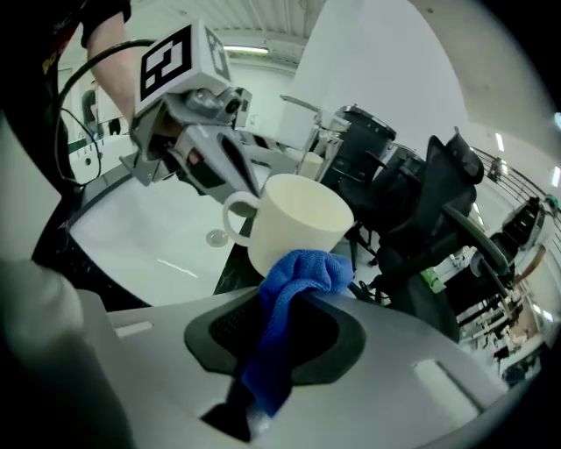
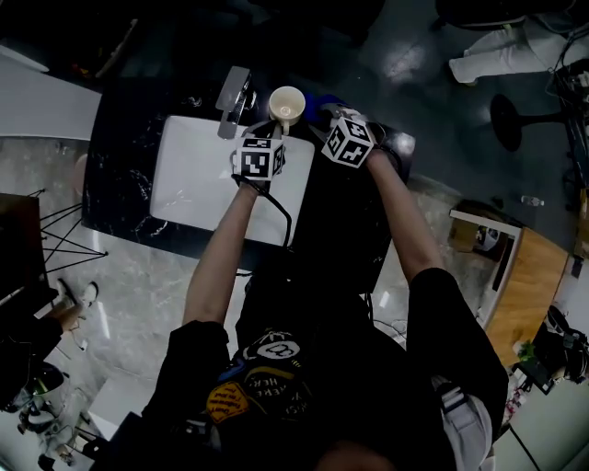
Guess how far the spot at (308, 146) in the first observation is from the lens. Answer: 17.6 centimetres
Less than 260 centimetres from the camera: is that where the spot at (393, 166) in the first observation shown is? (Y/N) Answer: Y
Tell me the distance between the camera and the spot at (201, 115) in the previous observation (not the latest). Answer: 8.3 centimetres
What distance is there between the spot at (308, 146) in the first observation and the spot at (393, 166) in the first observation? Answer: 157.6 centimetres
